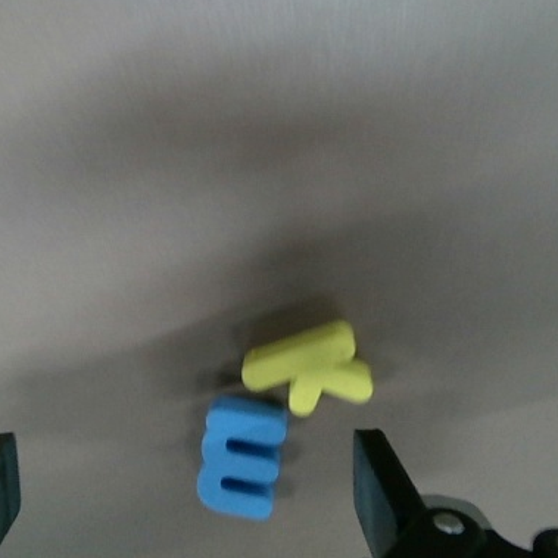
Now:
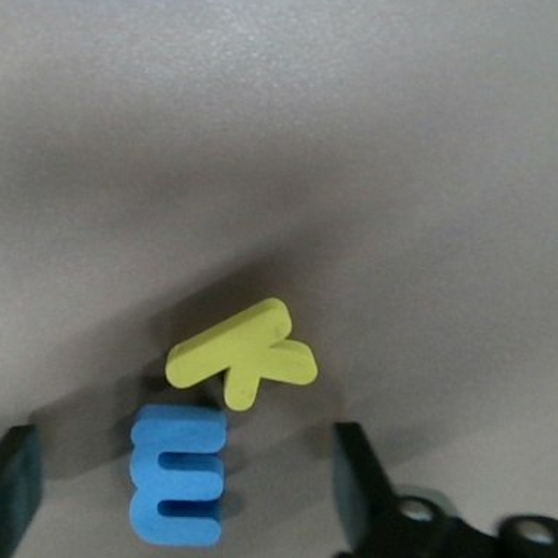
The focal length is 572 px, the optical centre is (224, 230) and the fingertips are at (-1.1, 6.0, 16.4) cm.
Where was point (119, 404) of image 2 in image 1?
[198, 390]
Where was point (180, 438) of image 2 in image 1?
[246, 429]
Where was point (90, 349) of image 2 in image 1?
[176, 345]
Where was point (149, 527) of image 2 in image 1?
[211, 497]
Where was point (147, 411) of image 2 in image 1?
[221, 401]
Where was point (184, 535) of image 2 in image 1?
[240, 507]
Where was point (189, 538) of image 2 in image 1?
[244, 510]
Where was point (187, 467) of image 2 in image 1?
[250, 453]
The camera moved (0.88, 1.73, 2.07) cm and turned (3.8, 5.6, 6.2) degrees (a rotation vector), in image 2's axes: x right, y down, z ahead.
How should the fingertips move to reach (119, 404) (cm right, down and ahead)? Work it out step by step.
Match in image 1: (198, 390)
Lens distortion: small
Without the rotation = (198, 390) rotated by (-3.8, -5.6, -6.2) degrees = (161, 438)
Disparity in x = 161 - 119 = 42 px
Pixels from centre = 161 - 224 = -63 px
Depth = (focal length · move right - pixels from centre · move ahead) / disparity = (572 · 0.88 - (-63) · 2.07) / 42 = (503.36 - (-130.41)) / 42 = 633.77 / 42 = 15.1 cm
Right of the camera = (x - centre x) · depth / focal length = (119 - 224) · 15.1 / 572 = -2.8 cm
Down from the camera = (y - centre y) · depth / focal length = (404 - 230) · 15.1 / 572 = 4.6 cm
Offset = (right, down, depth) - fingertips = (-2.8, 4.6, 15.1) - (-1.1, 6.0, 16.4) = (-1.7, -1.4, -1.3) cm
Would closing now pinch that exact spot? maybe
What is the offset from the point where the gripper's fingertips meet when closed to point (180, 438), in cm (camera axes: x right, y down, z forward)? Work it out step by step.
Match in image 1: (246, 429)
Lens distortion: small
Without the rotation = (246, 429) rotated by (-3.8, -5.6, -6.2) degrees = (214, 472)
Disparity in x = 214 - 180 = 34 px
Pixels from centre = 214 - 224 = -10 px
Depth = (focal length · move right - pixels from centre · move ahead) / disparity = (572 · 0.88 - (-10) · 2.07) / 34 = (503.36 - (-20.7)) / 34 = 524.06 / 34 = 15.4 cm
Right of the camera = (x - centre x) · depth / focal length = (180 - 224) · 15.4 / 572 = -1.2 cm
Down from the camera = (y - centre y) · depth / focal length = (438 - 230) · 15.4 / 572 = 5.6 cm
Offset = (right, down, depth) - fingertips = (-1.2, 5.6, 15.4) - (-1.1, 6.0, 16.4) = (-0.1, -0.4, -1.0) cm
Would closing now pinch that exact spot? yes
